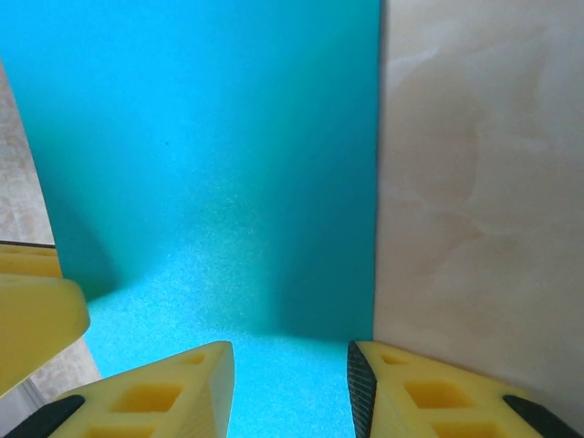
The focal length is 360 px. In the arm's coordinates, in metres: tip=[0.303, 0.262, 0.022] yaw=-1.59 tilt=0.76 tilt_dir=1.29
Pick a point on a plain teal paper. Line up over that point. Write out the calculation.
Plain teal paper: at (202, 132)
Where the gripper would land: (311, 346)
Offset right in the image: about -0.031 m
Offset up in the image: about 0.056 m
Image right, in the arm's axes = (cos(yaw), sin(yaw)) = (cos(-1.59), sin(-1.59)) = (-0.019, -1.000)
Image up, in the arm's axes = (-sin(yaw), cos(yaw)) = (1.000, -0.019)
Move = offset right * image right + offset up * image up = -0.031 * (-0.019, -1.000) + 0.056 * (1.000, -0.019) = (0.057, 0.030) m
New position = tip + move = (0.303, 0.262) + (0.057, 0.030) = (0.360, 0.292) m
Length of the move = sqrt(0.057^2 + 0.030^2) = 0.064 m
Already lined up (within 0.02 m)? 0.064 >= 0.02, so no
